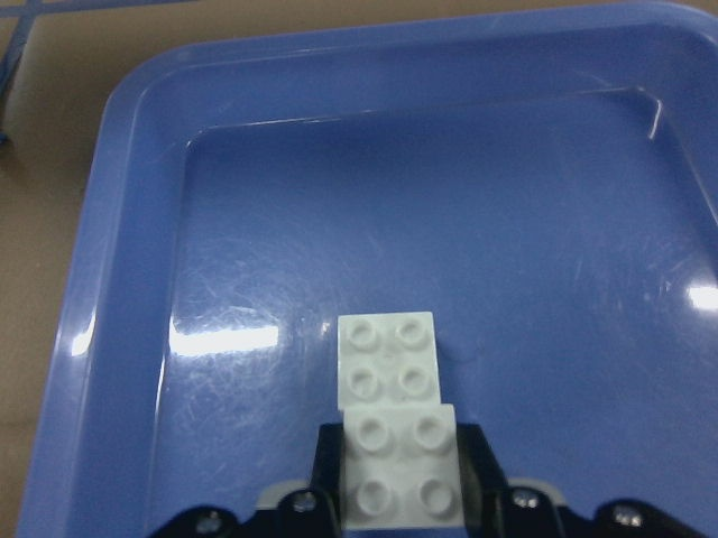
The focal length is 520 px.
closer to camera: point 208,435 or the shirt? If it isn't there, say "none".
none

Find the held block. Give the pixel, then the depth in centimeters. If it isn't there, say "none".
403,462, 14.6 cm

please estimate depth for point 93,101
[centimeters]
26.3 cm

